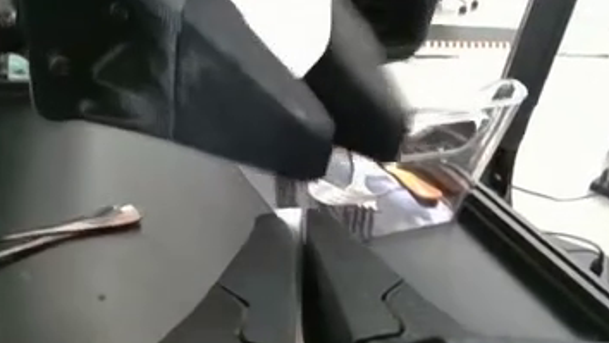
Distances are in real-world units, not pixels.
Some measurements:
- pixel x=200, y=97 distance from pixel x=441, y=176: 34.8 centimetres
- Euclidean pixel x=506, y=112–pixel x=444, y=238: 10.0 centimetres
- nearest pick (pixel x=506, y=112, pixel x=172, y=80): Pixel x=172, y=80
- lens-to-pixel x=26, y=183 distance: 37.3 centimetres
- z offset pixel x=584, y=162 from pixel x=200, y=97: 265.5 centimetres
- pixel x=441, y=176 z distance from camera: 43.6 centimetres
